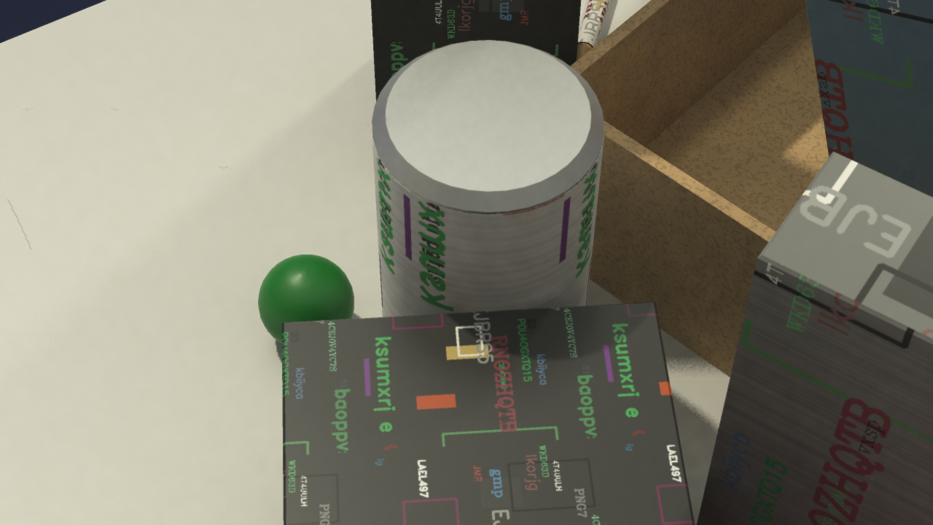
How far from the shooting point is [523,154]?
0.47 m

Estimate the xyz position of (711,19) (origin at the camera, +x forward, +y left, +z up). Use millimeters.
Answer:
(611, -88, 87)

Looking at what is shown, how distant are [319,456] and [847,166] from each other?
16.2 cm

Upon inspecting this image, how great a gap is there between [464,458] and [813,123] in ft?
0.79

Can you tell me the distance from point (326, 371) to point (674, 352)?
0.478 ft

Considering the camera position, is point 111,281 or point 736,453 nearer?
point 736,453

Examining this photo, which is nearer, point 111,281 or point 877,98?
point 877,98

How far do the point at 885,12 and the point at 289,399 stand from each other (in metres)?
0.20

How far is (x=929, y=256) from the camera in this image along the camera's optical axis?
39.3 centimetres

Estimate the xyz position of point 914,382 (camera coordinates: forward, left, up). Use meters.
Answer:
(0.391, -0.103, -0.028)

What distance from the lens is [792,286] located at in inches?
15.45

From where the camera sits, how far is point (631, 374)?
48.2 cm

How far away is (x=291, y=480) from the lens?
1.508 feet

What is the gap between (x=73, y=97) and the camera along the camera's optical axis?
2.126 feet

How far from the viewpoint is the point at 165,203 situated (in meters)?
0.62

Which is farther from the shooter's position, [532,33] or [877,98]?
[532,33]

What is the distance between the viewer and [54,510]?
538mm
